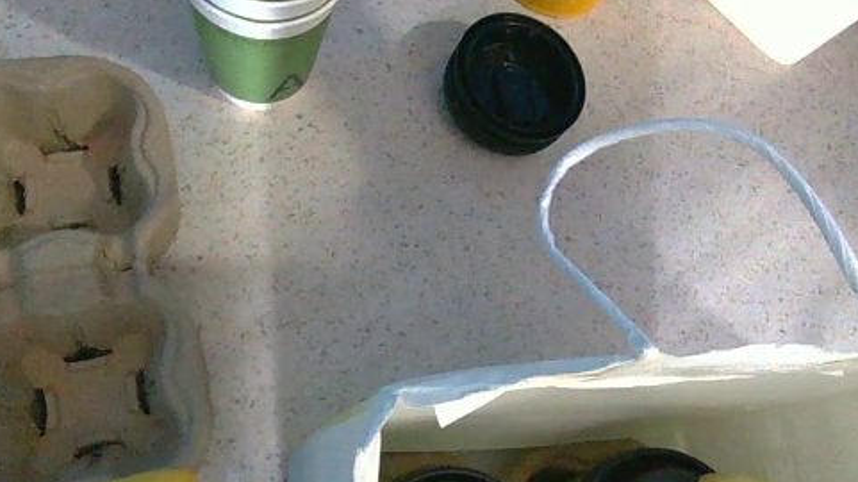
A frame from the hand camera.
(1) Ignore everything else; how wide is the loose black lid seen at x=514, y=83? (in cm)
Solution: approximately 8.9 cm
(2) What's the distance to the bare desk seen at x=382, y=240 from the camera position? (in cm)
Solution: approximately 43.1 cm
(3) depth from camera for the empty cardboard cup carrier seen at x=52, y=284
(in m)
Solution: approximately 0.301 m
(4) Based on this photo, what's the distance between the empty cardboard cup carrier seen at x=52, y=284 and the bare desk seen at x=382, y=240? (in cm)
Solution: approximately 18.9 cm
